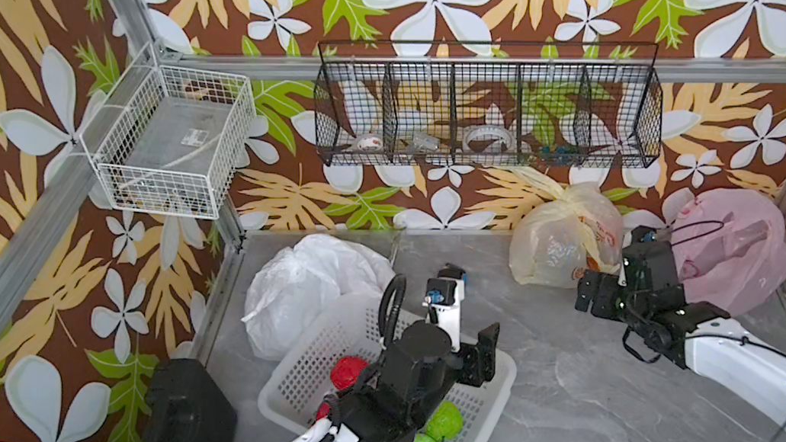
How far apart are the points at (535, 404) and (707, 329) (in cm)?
39.8
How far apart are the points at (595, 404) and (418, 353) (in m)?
0.49
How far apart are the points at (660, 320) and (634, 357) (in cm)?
9.6
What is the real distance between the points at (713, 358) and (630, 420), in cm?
37.2
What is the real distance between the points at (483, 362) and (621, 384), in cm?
37.6
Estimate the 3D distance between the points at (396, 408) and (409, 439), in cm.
3.6
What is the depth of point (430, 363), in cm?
59.4
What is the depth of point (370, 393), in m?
0.64
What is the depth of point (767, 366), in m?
0.56
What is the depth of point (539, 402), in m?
0.98
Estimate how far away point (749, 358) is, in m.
0.57
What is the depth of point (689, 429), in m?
0.94
